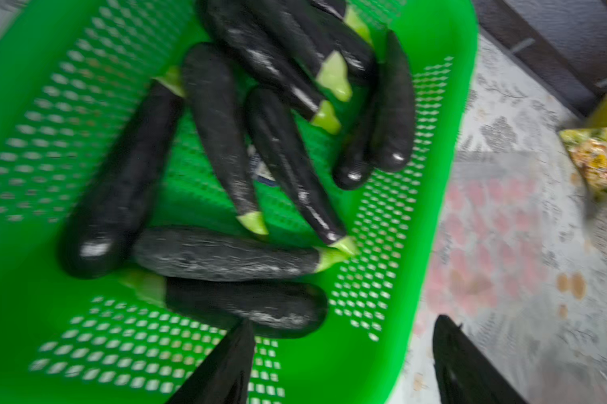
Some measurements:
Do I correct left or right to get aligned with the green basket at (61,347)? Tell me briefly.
Pretty sure it's left.
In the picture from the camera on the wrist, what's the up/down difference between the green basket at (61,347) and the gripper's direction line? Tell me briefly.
I'd say 6cm down.
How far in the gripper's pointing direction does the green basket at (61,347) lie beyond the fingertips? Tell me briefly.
The green basket at (61,347): 3cm.
